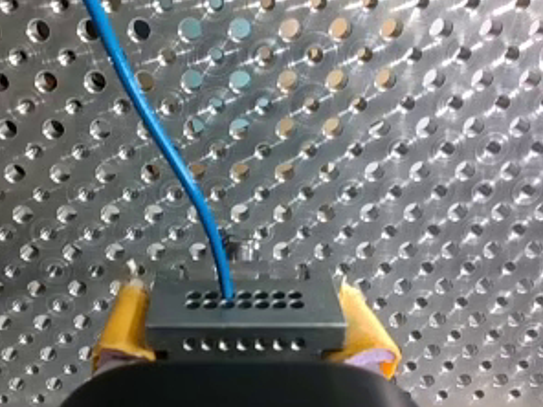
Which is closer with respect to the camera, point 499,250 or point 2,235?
point 2,235

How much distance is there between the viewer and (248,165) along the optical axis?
248mm

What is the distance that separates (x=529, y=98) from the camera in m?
0.245

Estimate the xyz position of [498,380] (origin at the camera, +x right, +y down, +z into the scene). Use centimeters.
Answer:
(12.3, 9.7, 31.0)

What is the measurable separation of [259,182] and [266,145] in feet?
0.056

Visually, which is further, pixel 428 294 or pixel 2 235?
pixel 428 294

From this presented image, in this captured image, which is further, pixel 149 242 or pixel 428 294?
pixel 428 294

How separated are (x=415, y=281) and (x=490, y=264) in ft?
0.119

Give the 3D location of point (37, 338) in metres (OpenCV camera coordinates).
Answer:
(-0.121, 0.070, 0.277)

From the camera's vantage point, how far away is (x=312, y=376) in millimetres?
82

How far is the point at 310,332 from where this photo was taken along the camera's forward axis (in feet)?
0.370

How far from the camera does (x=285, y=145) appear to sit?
245 millimetres

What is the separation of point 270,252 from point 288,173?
0.041 meters

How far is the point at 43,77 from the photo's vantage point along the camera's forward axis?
22.7 centimetres

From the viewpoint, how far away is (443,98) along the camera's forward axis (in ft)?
0.795

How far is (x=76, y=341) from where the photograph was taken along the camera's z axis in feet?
0.918

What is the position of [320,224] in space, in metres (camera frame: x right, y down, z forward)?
(0.023, 0.010, 0.262)

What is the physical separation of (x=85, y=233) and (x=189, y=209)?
5.1 cm

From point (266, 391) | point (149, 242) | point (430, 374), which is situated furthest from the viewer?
point (430, 374)

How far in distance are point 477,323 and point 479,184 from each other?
7.9 cm

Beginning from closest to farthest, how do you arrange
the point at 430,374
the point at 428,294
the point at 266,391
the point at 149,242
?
1. the point at 266,391
2. the point at 149,242
3. the point at 428,294
4. the point at 430,374

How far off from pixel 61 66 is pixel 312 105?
10.6 cm

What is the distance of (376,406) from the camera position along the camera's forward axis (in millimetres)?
83
